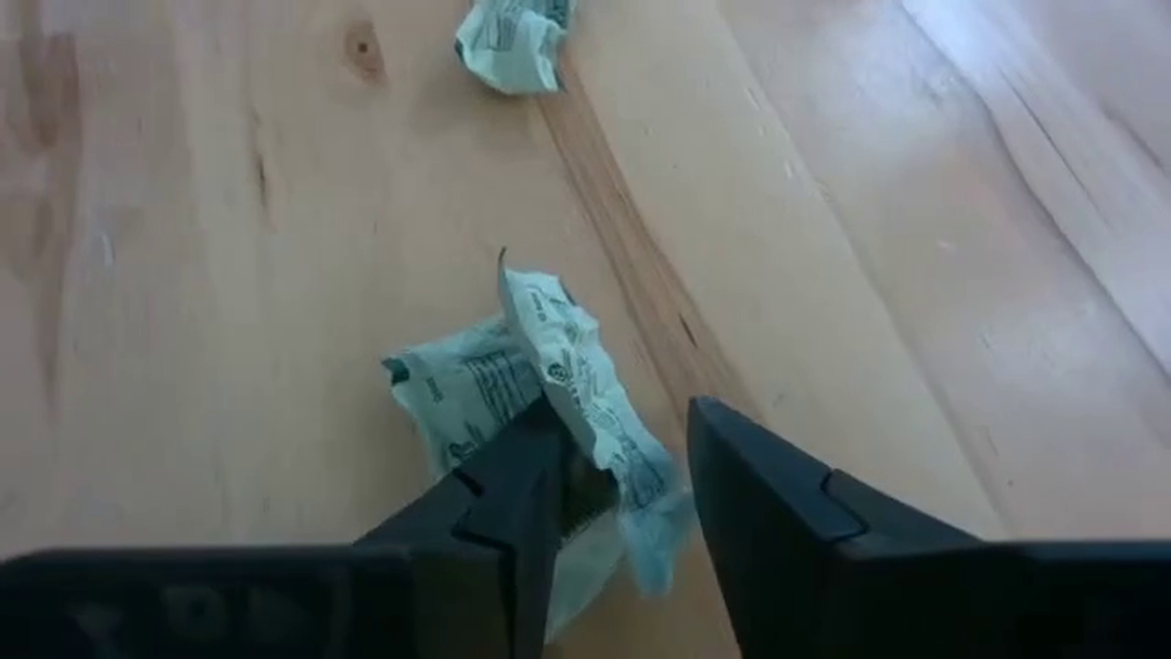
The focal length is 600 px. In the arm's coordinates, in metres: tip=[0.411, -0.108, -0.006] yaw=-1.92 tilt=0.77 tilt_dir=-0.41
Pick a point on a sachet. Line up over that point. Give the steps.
Sachet: at (531, 396)
Where the gripper would land: (638, 428)
Error right in the picture ≈ -0.019 m
Error up in the picture ≈ 0.004 m
Picture right, in the arm's axes = (cos(yaw), sin(yaw)) = (cos(-1.92), sin(-1.92)) = (-0.342, -0.940)
Picture up, in the arm's axes = (-sin(yaw), cos(yaw)) = (0.940, -0.342)
Move = error right × picture right + error up × picture up = -0.019 × (-0.342, -0.940) + 0.004 × (0.940, -0.342) = (0.010, 0.016) m
New position = tip + move = (0.411, -0.108) + (0.010, 0.016) = (0.421, -0.092) m
Length of the move = √(0.010² + 0.016²) = 0.019 m
Lined up before moving (within 0.02 m)? 0.019 < 0.02, so yes
